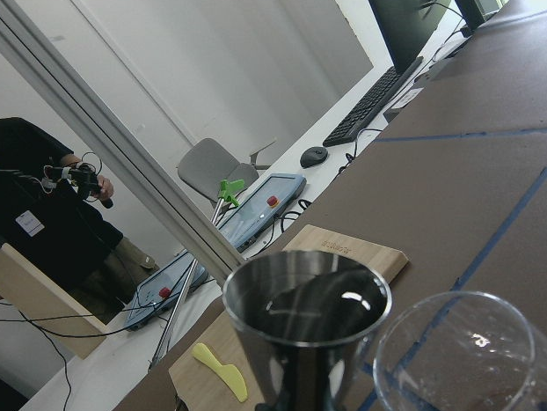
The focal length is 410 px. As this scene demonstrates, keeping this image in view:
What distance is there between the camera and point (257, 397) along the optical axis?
46.6cm

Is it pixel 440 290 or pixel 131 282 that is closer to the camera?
pixel 440 290

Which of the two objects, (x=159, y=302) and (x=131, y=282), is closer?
(x=159, y=302)

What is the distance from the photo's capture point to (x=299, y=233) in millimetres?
703

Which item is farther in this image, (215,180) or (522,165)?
(215,180)

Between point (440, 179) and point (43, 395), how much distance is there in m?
1.245

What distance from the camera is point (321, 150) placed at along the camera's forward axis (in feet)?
4.068

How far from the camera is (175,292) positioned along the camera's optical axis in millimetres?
1075

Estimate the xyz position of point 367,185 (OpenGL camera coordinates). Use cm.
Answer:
(16.5, 3.6, -72.1)

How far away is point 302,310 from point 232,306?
0.040 m

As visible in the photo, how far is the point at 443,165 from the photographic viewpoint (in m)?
0.621

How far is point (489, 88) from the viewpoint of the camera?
0.719m

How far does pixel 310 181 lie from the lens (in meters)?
1.162

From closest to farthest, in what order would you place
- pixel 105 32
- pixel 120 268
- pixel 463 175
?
1. pixel 463 175
2. pixel 120 268
3. pixel 105 32

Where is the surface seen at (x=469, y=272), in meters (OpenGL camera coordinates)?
(0.209, -0.072, -0.438)

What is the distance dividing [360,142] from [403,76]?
32.4cm

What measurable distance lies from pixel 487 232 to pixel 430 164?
20.6 centimetres

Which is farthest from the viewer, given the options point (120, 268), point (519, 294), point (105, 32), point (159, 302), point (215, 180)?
point (105, 32)

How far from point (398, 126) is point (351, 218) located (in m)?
0.274

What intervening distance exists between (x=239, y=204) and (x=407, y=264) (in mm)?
859

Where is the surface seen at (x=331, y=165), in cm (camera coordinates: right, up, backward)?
(16.6, 11.5, -116.3)

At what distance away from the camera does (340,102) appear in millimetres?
1568

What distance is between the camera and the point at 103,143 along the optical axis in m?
0.614
